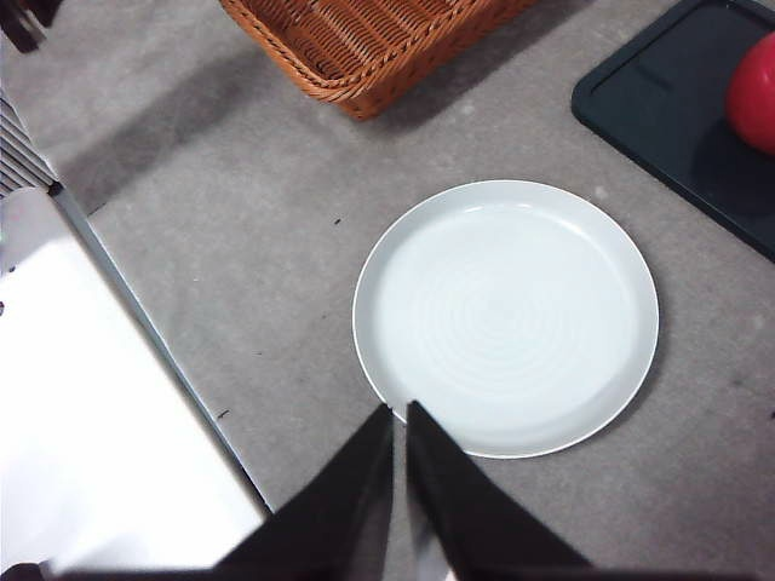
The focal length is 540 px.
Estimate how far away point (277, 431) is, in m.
0.35
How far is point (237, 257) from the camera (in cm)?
41.4
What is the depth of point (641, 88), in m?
0.40
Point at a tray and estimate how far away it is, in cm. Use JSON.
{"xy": [679, 98], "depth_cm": 39.4}
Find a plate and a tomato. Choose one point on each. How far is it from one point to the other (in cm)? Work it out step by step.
Plate: pixel (507, 316), depth ≈ 35.3 cm
Tomato: pixel (756, 95), depth ≈ 32.8 cm
Gap in the image plane ≈ 19.7 cm
Depth gap = 35.3 - 32.8 = 2.5 cm
Straight-line distance = √(gap in the image plane² + depth gap²) = √(19.7² + 2.5²) = 19.9 cm
